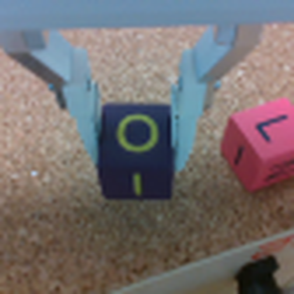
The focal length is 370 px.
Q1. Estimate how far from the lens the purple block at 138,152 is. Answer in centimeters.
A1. 17.5 centimeters

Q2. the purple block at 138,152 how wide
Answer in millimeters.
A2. 33 millimeters

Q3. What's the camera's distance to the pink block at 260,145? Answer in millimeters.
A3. 191 millimeters

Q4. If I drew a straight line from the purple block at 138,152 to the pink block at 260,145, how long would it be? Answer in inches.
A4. 2.6 inches

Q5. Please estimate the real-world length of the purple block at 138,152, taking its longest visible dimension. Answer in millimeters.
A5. 49 millimeters

